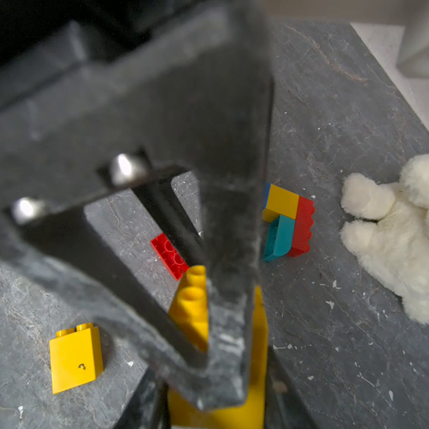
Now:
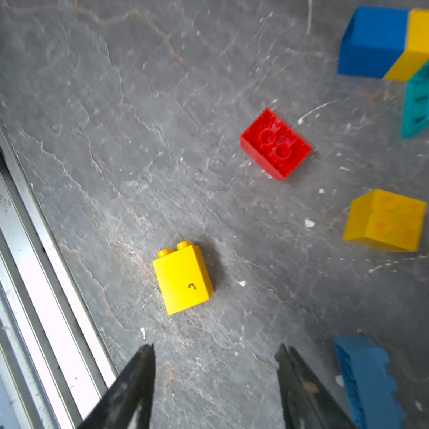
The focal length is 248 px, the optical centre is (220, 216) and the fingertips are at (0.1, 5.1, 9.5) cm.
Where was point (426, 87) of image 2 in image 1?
[275, 233]
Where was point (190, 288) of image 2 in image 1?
[80, 368]
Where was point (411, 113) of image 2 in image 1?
[268, 246]
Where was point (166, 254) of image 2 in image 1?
[64, 334]
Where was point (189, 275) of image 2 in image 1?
[82, 356]
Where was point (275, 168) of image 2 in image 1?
[171, 270]
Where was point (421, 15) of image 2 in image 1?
[276, 188]
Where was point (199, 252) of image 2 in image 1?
[97, 333]
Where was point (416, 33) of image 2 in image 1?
[272, 199]
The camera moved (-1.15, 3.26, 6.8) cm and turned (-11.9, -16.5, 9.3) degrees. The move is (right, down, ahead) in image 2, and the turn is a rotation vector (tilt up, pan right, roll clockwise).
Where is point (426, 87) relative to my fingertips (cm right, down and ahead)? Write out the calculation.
Same point in image 1: (275, 233)
Lens distortion: small, but non-square pixels can throw off triangulation
Depth ≈ 17.6 cm
Right of the camera ≈ 14.7 cm
Down from the camera ≈ -8.6 cm
Offset = (right, down, depth) - fingertips = (14.7, -8.6, 17.6) - (0.1, 5.1, 9.5) = (14.6, -13.7, 8.1) cm
Would closing now pinch that exact spot? no
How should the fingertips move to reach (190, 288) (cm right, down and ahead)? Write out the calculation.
Same point in image 1: (80, 368)
Lens distortion: small, but non-square pixels can throw off triangulation
Depth ≈ 17.1 cm
Right of the camera ≈ -2.0 cm
Down from the camera ≈ 4.7 cm
Offset = (right, down, depth) - fingertips = (-2.0, 4.7, 17.1) - (0.1, 5.1, 9.5) = (-2.1, -0.4, 7.6) cm
Would closing now pinch that exact spot? no
